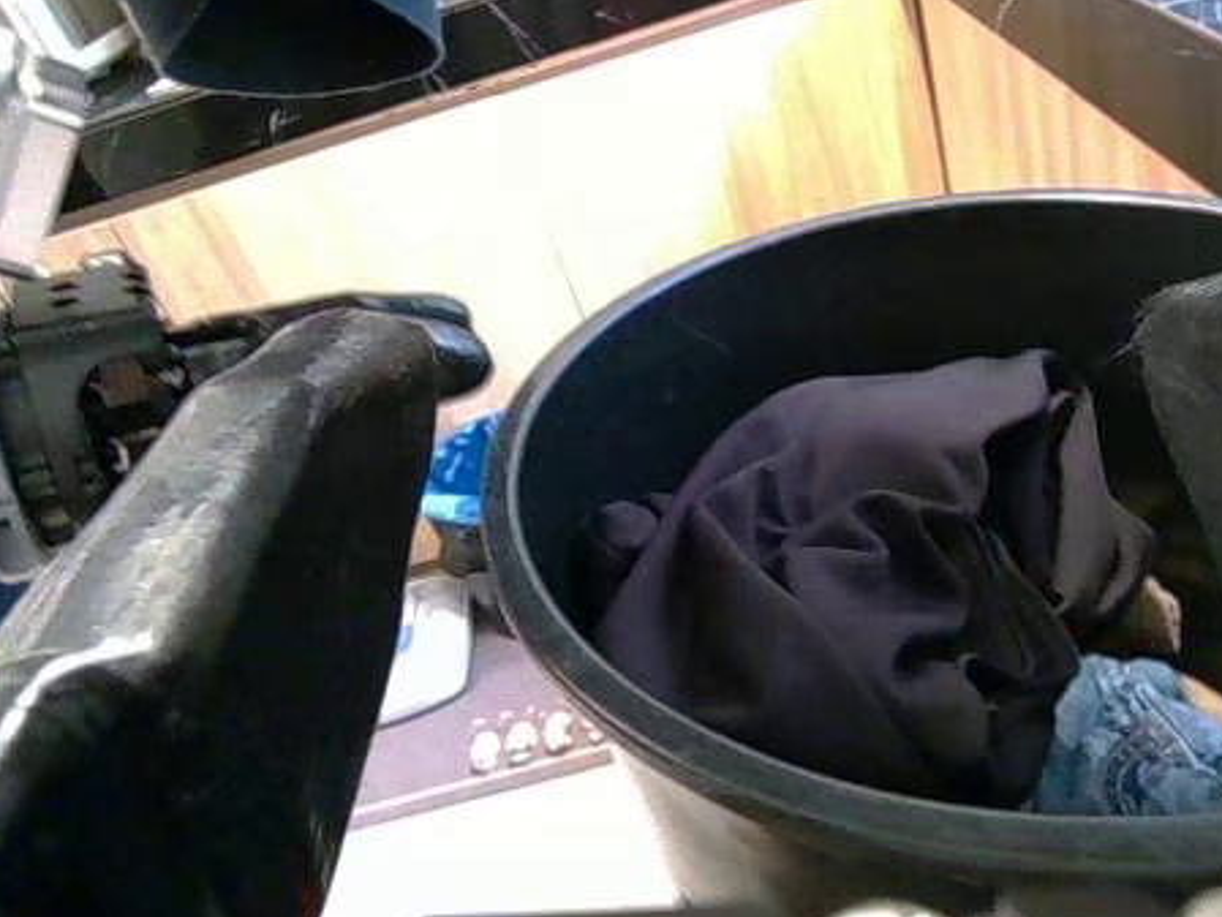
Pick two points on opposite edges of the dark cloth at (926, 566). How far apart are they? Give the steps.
Physical span ≈ 14.1 cm
Edges: (709, 453), (1076, 644)
Apparent span = √((1076 - 709)² + (644 - 453)²) = 414 px
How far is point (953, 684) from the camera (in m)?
0.30
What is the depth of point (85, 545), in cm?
6.3
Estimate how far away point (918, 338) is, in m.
0.46
